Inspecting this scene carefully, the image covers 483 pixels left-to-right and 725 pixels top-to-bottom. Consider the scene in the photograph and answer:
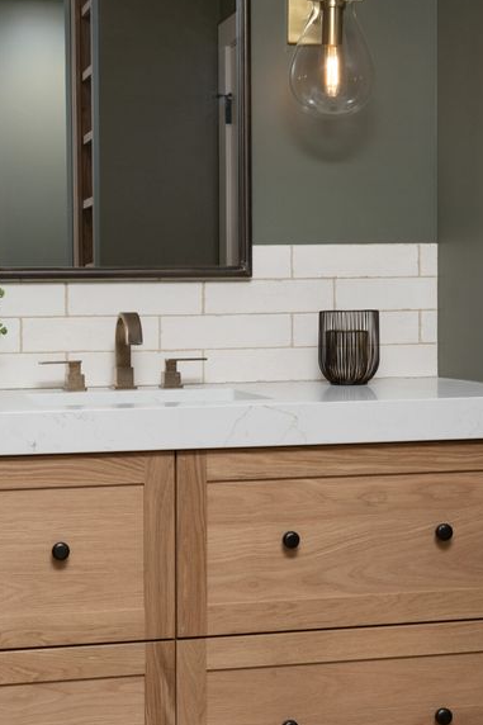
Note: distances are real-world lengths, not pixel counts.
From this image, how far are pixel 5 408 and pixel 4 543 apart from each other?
0.23 m

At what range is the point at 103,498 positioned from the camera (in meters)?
2.12

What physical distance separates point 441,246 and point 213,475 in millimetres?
988

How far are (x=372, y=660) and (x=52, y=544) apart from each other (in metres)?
0.63

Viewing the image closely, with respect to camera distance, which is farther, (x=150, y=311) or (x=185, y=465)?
(x=150, y=311)

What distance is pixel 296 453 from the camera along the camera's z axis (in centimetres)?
222

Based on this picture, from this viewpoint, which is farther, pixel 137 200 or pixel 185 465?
pixel 137 200

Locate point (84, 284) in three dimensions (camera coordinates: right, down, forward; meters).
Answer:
(-0.34, -0.17, 2.65)

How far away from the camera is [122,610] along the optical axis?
7.00ft

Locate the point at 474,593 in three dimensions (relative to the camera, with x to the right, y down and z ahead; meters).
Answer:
(0.43, 0.43, 2.34)

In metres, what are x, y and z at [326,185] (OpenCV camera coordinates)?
(0.20, -0.41, 2.81)

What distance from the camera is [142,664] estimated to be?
2.15m

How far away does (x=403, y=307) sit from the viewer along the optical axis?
2876 mm

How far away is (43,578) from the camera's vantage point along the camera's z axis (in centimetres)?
209

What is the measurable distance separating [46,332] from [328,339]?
61 centimetres

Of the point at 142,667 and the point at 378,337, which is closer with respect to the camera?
the point at 142,667

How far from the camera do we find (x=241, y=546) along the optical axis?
2.19 metres

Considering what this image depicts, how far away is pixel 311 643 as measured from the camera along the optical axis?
2238 mm

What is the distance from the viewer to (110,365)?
2.66 metres

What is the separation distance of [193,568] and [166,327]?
70 cm

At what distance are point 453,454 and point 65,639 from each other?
0.79 m
